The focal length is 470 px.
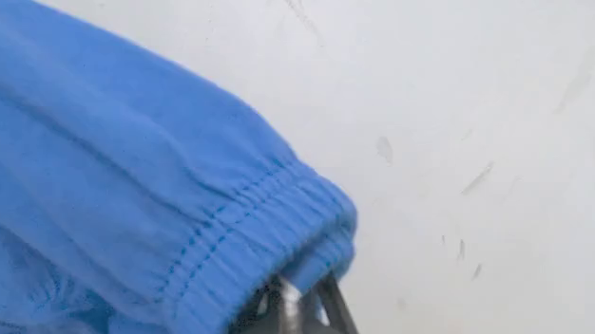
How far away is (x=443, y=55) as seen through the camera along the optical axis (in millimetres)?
275

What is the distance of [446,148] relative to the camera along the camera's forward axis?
11.92 inches

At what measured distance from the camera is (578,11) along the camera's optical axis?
0.239m

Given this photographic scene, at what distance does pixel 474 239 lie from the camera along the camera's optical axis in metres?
0.329

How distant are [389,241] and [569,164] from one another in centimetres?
13.6

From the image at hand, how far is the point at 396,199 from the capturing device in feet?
1.109

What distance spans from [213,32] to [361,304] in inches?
10.08

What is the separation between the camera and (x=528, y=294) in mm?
336

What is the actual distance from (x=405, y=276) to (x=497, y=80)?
0.174m

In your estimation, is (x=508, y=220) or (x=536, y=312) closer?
(x=508, y=220)

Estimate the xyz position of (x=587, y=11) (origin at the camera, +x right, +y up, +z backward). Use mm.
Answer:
(144, 77, -237)

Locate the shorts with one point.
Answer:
(0, 176)

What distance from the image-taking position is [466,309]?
1.202ft

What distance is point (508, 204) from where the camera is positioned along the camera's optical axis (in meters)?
0.306

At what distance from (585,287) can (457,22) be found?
0.201m

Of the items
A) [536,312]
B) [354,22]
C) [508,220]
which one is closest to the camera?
[354,22]

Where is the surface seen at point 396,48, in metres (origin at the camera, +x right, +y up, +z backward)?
(0.058, 0.069, -0.284)

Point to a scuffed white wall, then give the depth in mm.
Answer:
(590, 100), 256 mm

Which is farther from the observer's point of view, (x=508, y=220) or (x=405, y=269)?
(x=405, y=269)
